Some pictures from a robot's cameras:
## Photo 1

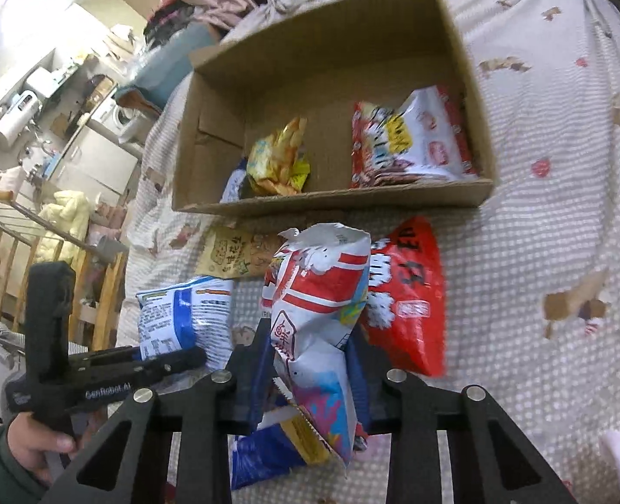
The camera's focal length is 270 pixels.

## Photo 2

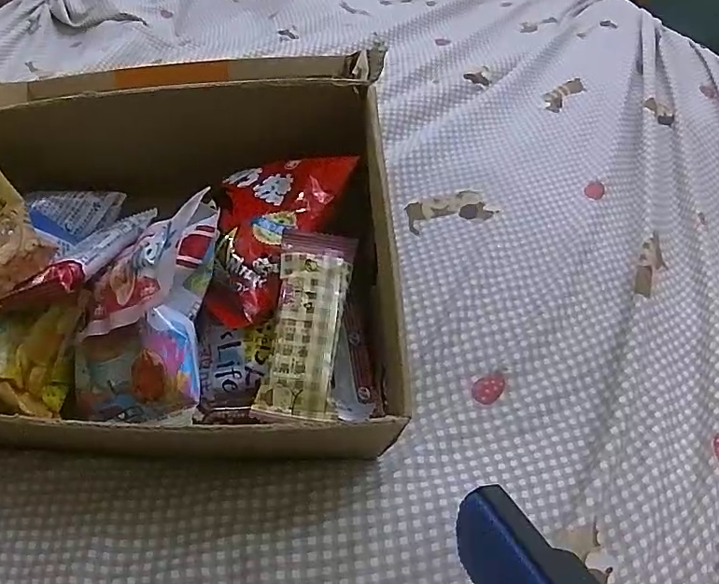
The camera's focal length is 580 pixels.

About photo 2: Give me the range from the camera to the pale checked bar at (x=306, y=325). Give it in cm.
25.4cm
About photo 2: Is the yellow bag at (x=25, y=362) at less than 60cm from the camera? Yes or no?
yes
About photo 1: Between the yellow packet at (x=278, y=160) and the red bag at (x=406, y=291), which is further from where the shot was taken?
the yellow packet
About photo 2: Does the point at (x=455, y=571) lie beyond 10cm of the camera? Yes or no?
yes
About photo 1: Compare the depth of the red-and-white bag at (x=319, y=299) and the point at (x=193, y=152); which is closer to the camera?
the red-and-white bag at (x=319, y=299)
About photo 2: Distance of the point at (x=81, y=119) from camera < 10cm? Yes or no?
no
